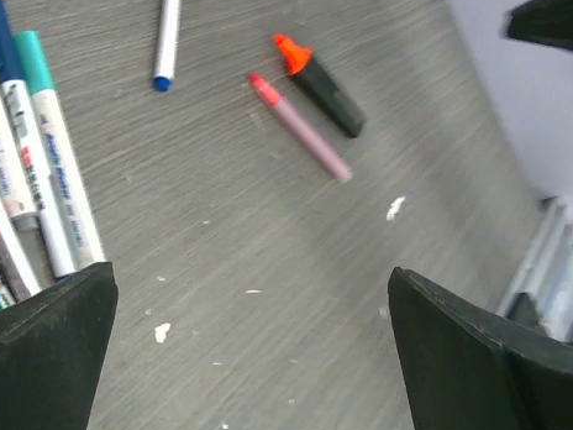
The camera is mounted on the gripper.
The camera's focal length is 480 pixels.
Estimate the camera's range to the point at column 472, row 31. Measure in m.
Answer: 0.60 m
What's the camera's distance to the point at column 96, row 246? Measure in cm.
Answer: 22 cm
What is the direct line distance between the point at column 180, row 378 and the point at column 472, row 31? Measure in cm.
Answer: 55 cm
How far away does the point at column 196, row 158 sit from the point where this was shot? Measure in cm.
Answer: 28 cm
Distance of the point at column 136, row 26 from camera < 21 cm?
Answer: Nope
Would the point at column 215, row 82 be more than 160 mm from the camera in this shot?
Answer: Yep
